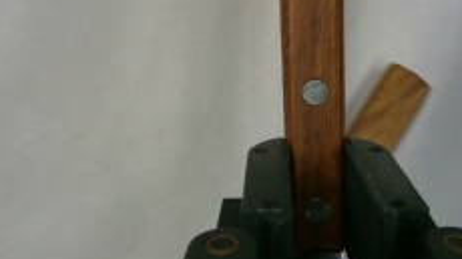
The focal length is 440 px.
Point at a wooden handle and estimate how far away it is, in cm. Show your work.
Pixel: (318, 9)
Edge pixels: (284, 78), (342, 77)
Span in pixels = √((342 − 284)² + (78 − 77)²) = 58 px
Actual span ≈ 1.2 cm
Depth = focal length × actual span / span in pixels = 440 × 1.2 / 58 = 9.1 cm
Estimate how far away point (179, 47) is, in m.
0.145
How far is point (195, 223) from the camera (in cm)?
13.9
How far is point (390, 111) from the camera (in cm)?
13.9
